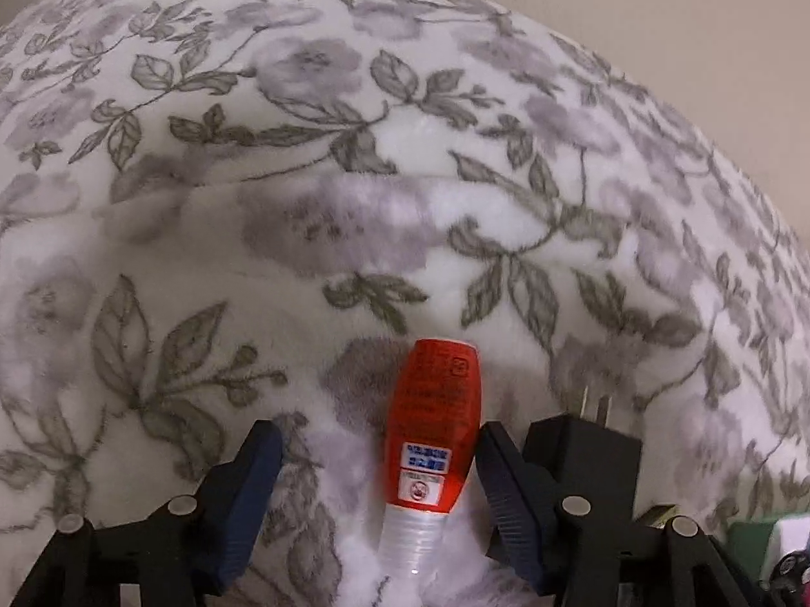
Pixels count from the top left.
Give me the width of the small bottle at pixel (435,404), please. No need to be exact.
I'd say 25 mm.
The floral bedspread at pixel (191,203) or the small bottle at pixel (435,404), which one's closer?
The small bottle is in front.
